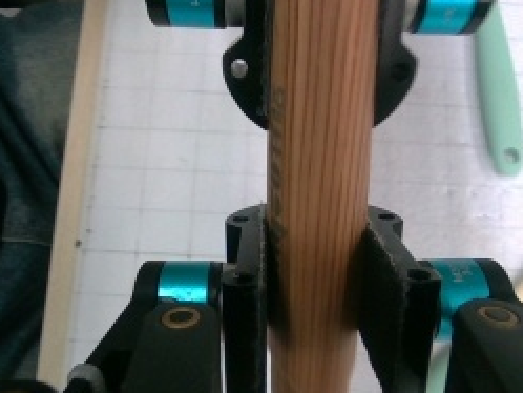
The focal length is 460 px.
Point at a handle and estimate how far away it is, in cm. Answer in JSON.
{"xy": [496, 74], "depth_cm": 22.3}
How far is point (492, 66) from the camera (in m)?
0.22
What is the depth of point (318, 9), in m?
0.07
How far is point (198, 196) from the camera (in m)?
0.21
